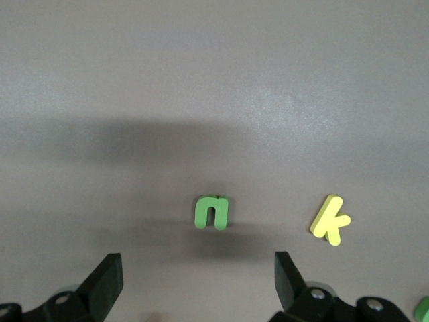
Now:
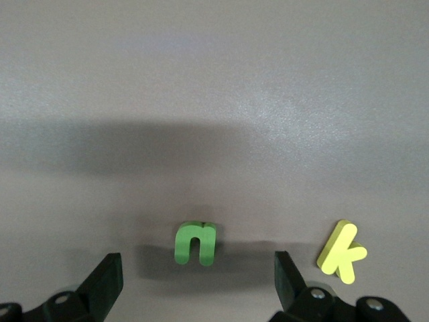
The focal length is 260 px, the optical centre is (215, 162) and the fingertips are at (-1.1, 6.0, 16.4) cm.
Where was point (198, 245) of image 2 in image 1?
[214, 213]
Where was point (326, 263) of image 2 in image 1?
[317, 229]
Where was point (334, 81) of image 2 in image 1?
[326, 80]
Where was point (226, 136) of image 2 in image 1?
[236, 125]
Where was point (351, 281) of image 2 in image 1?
[337, 243]
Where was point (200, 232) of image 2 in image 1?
[215, 202]
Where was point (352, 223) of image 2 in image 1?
[338, 196]
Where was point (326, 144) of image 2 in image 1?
[318, 132]
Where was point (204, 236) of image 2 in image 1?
[219, 206]
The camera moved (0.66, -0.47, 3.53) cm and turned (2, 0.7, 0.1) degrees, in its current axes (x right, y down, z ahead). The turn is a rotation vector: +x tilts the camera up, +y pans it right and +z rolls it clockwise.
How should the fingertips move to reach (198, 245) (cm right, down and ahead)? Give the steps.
Match in image 1: (214, 213)
Lens distortion: small
Without the rotation = (214, 213) rotated by (-2, -0.7, -0.1) degrees = (211, 223)
Parallax in y = 223 − 245 = -22 px
Pixels from centre = 223 − 162 = 61 px
Depth = (focal length × move down − pixels from centre × move ahead) ÷ parallax = (260 × (-0.47) − 61 × 3.53) ÷ (-22) = (-122.2 − 215.33) ÷ (-22) = -337.53 ÷ (-22) = 15.3 cm
Right of the camera = (x − centre x) × depth ÷ focal length = (198 − 215) × 15.3 ÷ 260 = -1.0 cm
Down from the camera = (y − centre y) × depth ÷ focal length = (245 − 162) × 15.3 ÷ 260 = 4.9 cm
Offset = (right, down, depth) − fingertips = (-1.0, 4.9, 15.3) − (-1.1, 6.0, 16.4) = (0.1, -1.1, -1.1) cm
Between the fingers? maybe
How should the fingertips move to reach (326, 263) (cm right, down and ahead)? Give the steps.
Match in image 1: (317, 229)
Lens distortion: small
Without the rotation = (317, 229) rotated by (-2, -0.7, -0.1) degrees = (314, 238)
Parallax in y = 238 − 263 = -25 px
Pixels from centre = 238 − 162 = 76 px
Depth = (focal length × move down − pixels from centre × move ahead) ÷ parallax = (260 × (-0.47) − 76 × 3.53) ÷ (-25) = (-122.2 − 268.28) ÷ (-25) = -390.48 ÷ (-25) = 15.6 cm
Right of the camera = (x − centre x) × depth ÷ focal length = (326 − 215) × 15.6 ÷ 260 = 6.7 cm
Down from the camera = (y − centre y) × depth ÷ focal length = (263 − 162) × 15.6 ÷ 260 = 6.1 cm
Offset = (right, down, depth) − fingertips = (6.7, 6.1, 15.6) − (-1.1, 6.0, 16.4) = (7.8, 0.1, -0.8) cm
Between the fingers? no
